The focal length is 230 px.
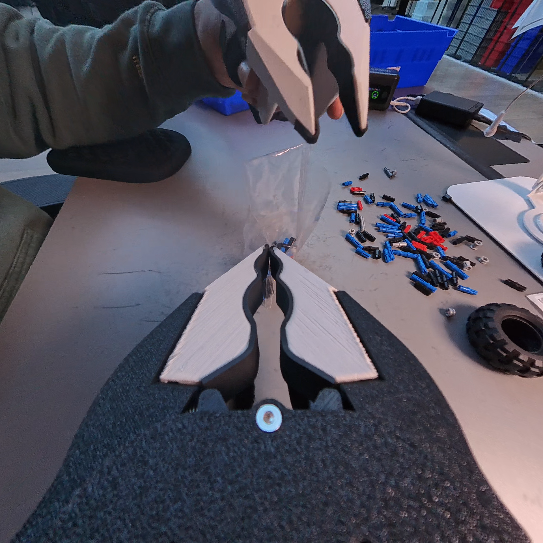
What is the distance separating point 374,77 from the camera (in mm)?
444

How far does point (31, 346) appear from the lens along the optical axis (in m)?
0.174

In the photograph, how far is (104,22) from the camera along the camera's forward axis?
1010 mm

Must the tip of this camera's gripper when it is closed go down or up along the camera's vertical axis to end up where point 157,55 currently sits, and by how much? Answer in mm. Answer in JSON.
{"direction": "up", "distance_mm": 196}

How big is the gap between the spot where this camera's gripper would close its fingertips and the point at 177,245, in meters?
0.133

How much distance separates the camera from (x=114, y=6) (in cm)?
89.3

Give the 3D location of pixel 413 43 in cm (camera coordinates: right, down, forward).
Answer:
(31.1, -49.7, 49.8)

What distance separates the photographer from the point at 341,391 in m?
0.062

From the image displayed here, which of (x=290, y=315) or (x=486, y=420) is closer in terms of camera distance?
(x=290, y=315)

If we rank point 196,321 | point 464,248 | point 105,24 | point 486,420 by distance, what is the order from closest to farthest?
point 196,321 → point 486,420 → point 464,248 → point 105,24

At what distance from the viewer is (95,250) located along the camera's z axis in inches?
9.14

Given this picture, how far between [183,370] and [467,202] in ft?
1.256

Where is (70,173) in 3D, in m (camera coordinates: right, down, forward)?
(-0.269, -0.131, 0.305)

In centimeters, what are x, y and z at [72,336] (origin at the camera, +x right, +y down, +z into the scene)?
(-15.7, 5.2, 18.0)

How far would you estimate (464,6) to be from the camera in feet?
11.676

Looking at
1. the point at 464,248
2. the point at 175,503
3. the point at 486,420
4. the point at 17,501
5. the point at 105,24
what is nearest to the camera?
the point at 175,503

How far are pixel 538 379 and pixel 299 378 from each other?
0.225 metres

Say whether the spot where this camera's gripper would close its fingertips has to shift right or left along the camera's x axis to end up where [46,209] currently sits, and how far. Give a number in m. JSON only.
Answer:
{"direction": "left", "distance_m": 0.361}

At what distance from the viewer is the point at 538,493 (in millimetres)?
135

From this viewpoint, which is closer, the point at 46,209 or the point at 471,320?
the point at 471,320

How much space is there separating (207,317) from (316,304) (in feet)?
0.138

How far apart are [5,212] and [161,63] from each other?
214 mm

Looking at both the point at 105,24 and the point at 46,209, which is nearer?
the point at 46,209

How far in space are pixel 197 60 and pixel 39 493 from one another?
33.8 centimetres

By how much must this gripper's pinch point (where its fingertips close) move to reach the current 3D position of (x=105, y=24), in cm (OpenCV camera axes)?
(-75.6, -110.7, 88.2)

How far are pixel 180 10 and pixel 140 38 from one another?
4.6 centimetres

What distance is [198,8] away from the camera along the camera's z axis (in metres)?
0.194
